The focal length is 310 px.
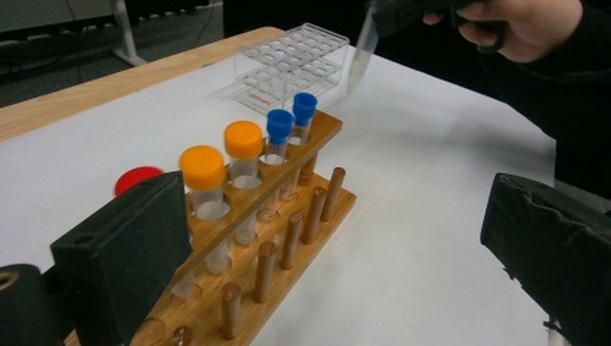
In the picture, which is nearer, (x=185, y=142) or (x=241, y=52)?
(x=185, y=142)

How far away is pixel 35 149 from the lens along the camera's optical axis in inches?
12.13

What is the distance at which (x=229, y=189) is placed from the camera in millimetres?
190

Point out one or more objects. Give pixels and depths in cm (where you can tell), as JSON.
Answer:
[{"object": "plastic rack", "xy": [293, 65], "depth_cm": 37.1}, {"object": "brown wooden rack", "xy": [288, 216]}]

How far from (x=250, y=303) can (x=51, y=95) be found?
1.326 ft

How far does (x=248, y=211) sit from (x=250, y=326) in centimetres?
7.8

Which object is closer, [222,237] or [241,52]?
[222,237]

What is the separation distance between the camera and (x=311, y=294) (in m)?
0.239

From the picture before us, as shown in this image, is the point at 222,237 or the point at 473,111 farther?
the point at 473,111

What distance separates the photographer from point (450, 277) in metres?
0.267

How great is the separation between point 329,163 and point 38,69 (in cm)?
185.6

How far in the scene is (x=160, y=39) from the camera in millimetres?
1987

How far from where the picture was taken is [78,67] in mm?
1582

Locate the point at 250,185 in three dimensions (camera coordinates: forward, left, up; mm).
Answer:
(192, 34, -7)

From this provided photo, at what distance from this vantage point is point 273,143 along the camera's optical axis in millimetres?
199

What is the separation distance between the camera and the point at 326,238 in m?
0.264

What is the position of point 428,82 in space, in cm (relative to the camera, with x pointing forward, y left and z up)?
(55.6, -21.9, 16.1)

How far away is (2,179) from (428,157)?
0.440m
